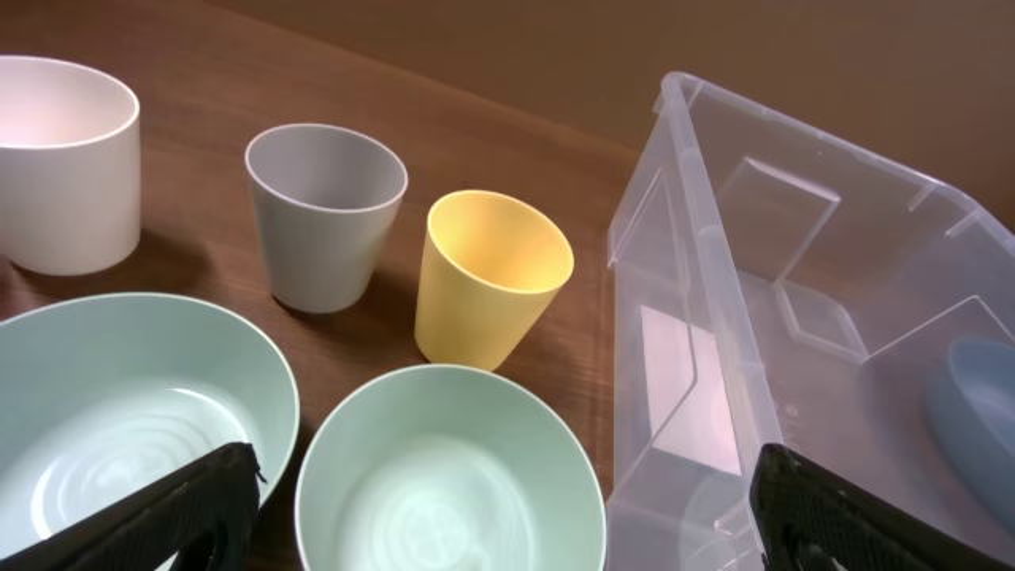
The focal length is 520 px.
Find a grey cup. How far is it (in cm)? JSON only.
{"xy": [329, 180], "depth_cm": 29.3}
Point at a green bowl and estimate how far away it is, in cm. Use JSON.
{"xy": [449, 486], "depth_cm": 24.2}
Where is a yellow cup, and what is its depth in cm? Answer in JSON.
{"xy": [498, 259], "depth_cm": 30.0}
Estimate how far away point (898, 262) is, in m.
0.44
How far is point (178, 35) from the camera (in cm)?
46.5
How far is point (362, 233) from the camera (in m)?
0.25
